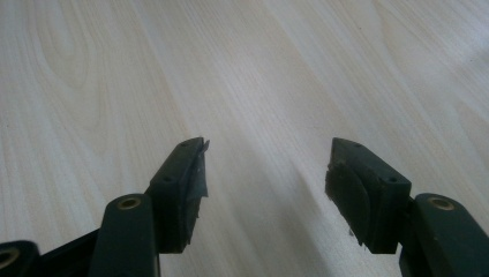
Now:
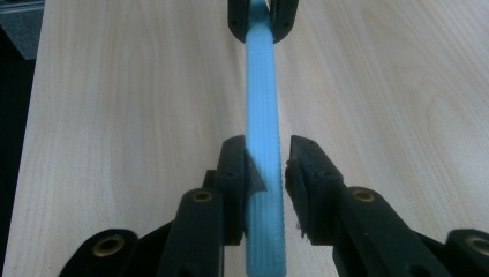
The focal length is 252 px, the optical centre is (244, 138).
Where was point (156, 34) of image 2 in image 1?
out of view
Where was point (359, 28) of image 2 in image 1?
out of view
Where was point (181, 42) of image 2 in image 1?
out of view
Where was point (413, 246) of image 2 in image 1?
on the gripper
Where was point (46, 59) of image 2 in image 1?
out of view
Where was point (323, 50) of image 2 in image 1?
out of view
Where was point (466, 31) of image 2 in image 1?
out of view
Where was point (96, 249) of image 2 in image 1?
on the gripper
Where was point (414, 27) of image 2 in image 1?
out of view
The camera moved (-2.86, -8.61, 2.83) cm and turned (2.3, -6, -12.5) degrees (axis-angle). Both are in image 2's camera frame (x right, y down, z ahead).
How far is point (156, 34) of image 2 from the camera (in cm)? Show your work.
Match in image 1: out of view, so can't triangulate
Depth by eye ≈ 24.2 cm
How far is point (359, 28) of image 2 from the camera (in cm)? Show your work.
Match in image 1: out of view, so can't triangulate
Depth by eye ≈ 25.5 cm
